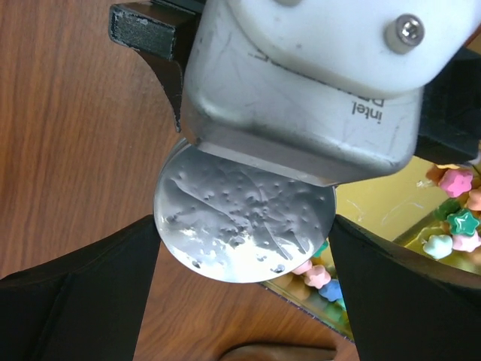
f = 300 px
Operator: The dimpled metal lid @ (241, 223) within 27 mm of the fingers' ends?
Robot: Yep
